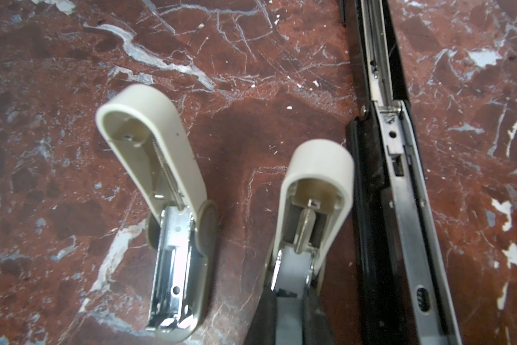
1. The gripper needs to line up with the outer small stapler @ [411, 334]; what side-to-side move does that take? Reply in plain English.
The side offset from the fingertips to the outer small stapler @ [411, 334] works out to 0.050m to the right.
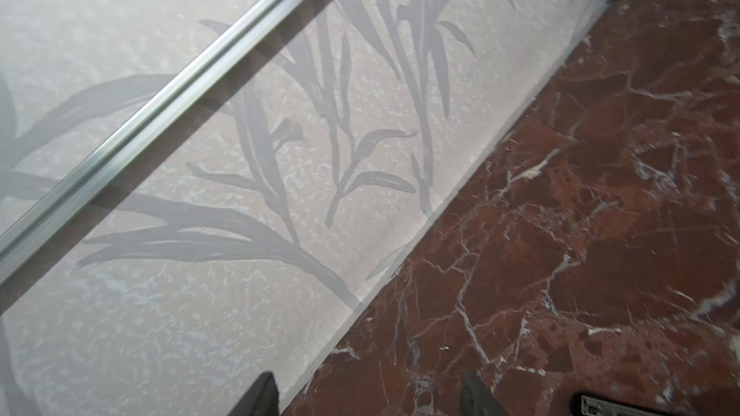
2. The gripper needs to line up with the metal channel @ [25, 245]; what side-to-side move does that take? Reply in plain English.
The side offset from the fingertips to the metal channel @ [25, 245] works out to 0.341m to the left.
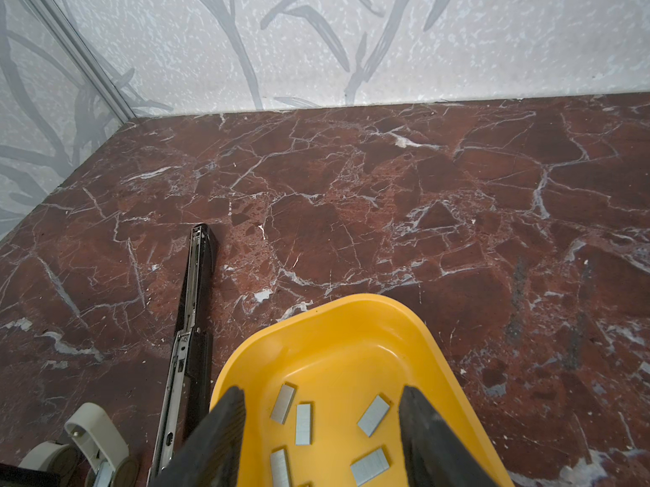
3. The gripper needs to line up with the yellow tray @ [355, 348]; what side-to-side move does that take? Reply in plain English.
The side offset from the fingertips to the yellow tray @ [355, 348] works out to 0.036m to the right.
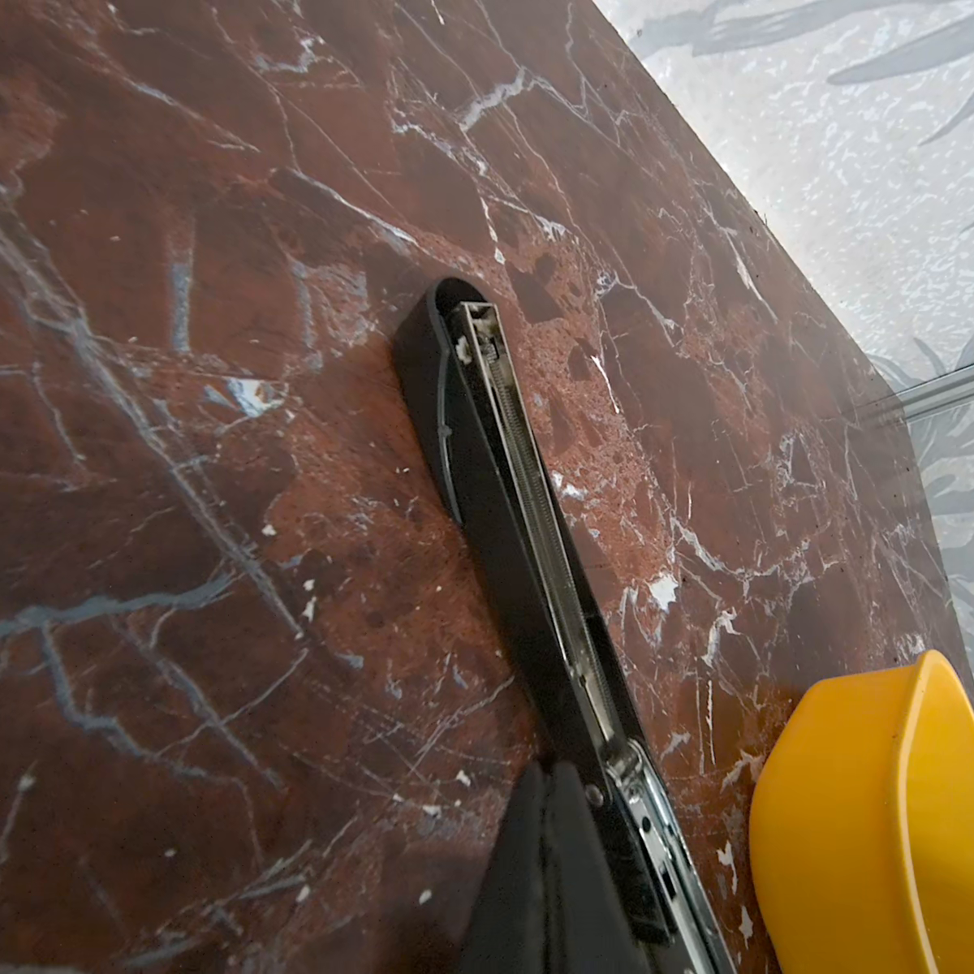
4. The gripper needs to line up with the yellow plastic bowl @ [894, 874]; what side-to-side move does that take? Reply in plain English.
The side offset from the fingertips to the yellow plastic bowl @ [894, 874] works out to 0.115m to the right.
